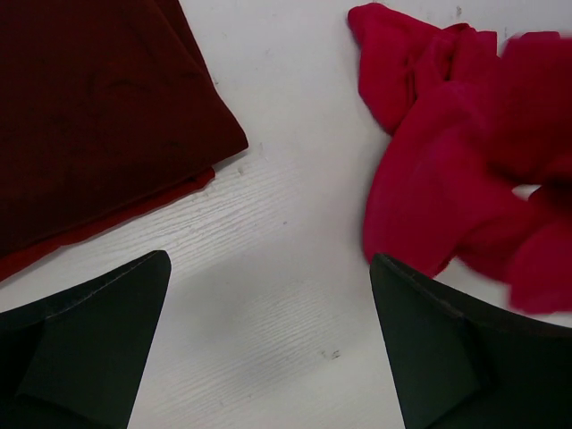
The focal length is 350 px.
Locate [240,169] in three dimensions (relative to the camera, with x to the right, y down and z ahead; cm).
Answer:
(-3.8, -4.6, 31.9)

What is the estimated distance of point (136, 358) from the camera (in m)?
0.118

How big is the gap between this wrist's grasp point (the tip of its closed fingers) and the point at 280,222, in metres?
0.173

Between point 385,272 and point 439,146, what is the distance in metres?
0.174

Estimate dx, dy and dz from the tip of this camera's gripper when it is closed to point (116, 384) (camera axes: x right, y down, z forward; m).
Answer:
(-0.044, 0.032, -0.046)

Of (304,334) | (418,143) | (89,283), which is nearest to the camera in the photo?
(89,283)

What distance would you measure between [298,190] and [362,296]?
116 millimetres

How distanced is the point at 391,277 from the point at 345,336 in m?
0.220

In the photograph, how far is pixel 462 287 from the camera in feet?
1.143

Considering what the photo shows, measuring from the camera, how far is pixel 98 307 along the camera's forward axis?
93 mm

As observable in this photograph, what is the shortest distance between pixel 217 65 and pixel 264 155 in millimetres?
94

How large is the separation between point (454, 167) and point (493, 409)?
206 millimetres

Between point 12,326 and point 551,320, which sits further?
point 551,320

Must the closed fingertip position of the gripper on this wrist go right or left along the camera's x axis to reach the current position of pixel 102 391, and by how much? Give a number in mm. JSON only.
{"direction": "left", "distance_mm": 45}

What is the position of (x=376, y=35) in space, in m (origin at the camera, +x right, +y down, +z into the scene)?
(0.090, -0.177, 0.331)

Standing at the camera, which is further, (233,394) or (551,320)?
(551,320)

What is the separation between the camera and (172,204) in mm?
306

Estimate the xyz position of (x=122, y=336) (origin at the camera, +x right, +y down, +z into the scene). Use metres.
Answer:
(-0.050, 0.036, 0.108)

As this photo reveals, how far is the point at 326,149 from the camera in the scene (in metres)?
0.335

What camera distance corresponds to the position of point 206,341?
302mm

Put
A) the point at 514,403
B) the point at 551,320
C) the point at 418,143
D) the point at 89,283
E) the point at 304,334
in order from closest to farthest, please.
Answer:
the point at 514,403
the point at 89,283
the point at 418,143
the point at 304,334
the point at 551,320

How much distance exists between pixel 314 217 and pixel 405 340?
0.727 ft

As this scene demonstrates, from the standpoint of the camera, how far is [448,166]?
24.6 cm

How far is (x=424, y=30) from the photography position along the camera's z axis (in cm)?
33.7

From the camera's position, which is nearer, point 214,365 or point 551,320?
point 214,365

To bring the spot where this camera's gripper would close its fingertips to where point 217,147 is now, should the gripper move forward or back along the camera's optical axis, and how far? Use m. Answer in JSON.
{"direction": "forward", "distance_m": 0.135}

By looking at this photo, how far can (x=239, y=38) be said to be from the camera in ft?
1.079
